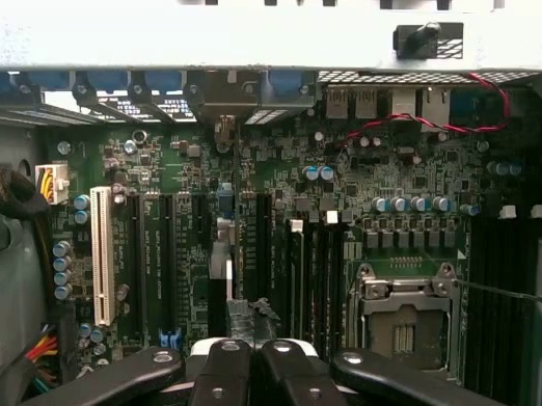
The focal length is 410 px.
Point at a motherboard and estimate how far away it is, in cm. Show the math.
Position in the image: (328, 217)
Edges: (52, 225), (470, 234)
Apparent size = √((470 - 52)² + (234 - 225)²) = 418 px
Physical size ≈ 27.5 cm
Distance = focal length · physical size / apparent size = 410 · 27.5 / 418 = 27.0 cm
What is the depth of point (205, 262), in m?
0.267
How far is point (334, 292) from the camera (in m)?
0.268
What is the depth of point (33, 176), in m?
0.254
